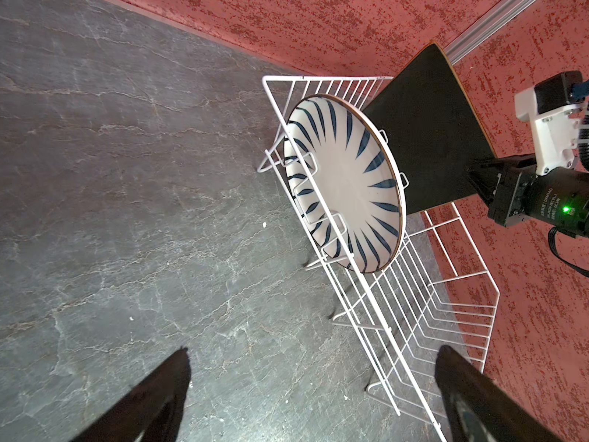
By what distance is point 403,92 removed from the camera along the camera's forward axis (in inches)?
14.00

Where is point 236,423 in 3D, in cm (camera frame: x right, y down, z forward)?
(-5.8, 19.3, 25.9)

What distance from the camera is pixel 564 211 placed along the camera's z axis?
9.00 inches

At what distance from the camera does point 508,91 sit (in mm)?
506

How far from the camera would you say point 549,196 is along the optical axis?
0.240 metres

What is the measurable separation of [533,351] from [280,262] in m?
0.607

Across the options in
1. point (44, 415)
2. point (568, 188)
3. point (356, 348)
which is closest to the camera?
point (44, 415)

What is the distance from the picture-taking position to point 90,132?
266 millimetres

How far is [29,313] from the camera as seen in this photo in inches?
8.17

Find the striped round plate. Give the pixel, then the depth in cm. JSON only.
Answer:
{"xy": [348, 183], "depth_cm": 27.2}

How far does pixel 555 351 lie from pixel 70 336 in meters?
0.788

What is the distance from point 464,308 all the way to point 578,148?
47.5cm

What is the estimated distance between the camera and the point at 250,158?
366mm

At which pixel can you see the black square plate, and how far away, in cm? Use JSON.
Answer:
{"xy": [429, 130], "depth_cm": 35.1}

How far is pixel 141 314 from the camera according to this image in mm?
244

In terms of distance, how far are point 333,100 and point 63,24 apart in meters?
0.299

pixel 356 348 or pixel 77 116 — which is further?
pixel 356 348

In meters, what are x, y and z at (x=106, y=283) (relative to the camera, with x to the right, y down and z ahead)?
(-0.168, 0.053, 0.237)

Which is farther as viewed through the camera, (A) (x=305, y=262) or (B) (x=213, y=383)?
(A) (x=305, y=262)
